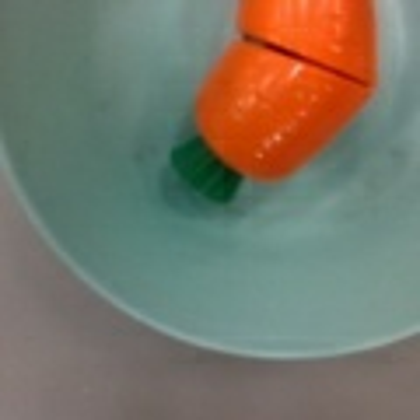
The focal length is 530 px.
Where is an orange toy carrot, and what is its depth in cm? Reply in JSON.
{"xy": [278, 96], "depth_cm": 12.4}
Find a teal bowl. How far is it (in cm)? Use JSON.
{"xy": [96, 96], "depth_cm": 14.2}
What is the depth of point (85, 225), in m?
0.13
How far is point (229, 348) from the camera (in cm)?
12.9
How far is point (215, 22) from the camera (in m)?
0.15
